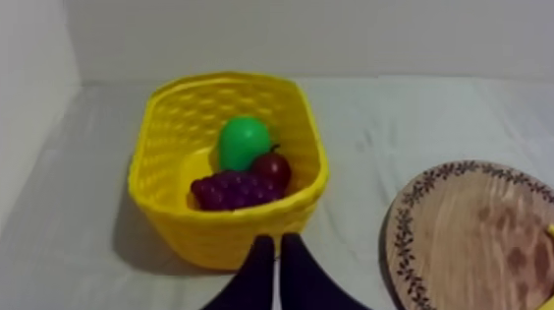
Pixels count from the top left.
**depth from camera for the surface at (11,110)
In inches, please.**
Looks like 17.6 in.

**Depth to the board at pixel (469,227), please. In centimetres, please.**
40.7 cm or so.

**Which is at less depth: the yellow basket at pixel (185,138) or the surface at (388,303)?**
The surface at (388,303) is nearer the lens.

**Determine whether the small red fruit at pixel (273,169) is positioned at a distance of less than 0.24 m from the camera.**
Nope

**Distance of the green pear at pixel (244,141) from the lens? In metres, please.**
About 0.459 m from the camera.

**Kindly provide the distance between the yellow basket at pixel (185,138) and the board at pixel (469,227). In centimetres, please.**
It's about 37.8 cm.

